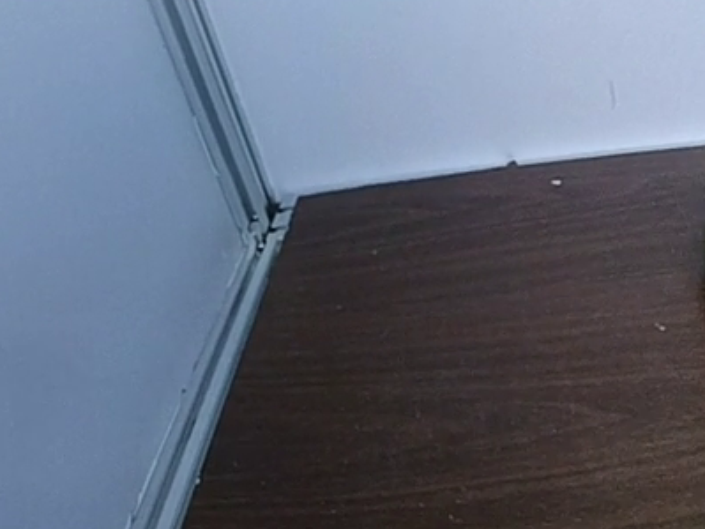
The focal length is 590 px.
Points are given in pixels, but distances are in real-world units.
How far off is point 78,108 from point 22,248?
9.7 centimetres

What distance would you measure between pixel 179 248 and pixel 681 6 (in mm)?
408

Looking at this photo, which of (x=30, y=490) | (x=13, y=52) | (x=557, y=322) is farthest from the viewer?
(x=557, y=322)

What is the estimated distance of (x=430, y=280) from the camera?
357 mm

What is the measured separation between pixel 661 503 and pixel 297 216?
12.99 inches

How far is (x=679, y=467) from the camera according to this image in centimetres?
21.5

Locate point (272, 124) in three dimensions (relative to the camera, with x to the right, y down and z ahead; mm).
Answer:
(-66, -117, 485)

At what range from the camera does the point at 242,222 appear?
1.595 feet

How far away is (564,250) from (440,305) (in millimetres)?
86

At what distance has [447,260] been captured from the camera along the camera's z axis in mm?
369

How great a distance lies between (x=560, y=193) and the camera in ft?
1.307

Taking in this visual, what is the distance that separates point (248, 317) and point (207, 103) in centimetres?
18.9

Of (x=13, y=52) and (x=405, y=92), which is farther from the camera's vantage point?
(x=405, y=92)

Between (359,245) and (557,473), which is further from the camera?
(359,245)

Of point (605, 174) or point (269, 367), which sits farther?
point (605, 174)

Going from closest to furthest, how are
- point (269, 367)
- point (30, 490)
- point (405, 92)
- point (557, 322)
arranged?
1. point (30, 490)
2. point (557, 322)
3. point (269, 367)
4. point (405, 92)

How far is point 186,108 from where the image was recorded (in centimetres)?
42.9

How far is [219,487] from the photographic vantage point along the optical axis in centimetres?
26.6

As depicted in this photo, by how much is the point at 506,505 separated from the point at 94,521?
0.188 metres

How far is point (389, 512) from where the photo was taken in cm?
23.7

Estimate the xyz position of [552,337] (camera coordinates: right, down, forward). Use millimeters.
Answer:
(104, 37, 296)

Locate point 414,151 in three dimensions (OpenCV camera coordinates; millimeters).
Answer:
(51, -93, 483)

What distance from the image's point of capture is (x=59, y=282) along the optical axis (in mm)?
269
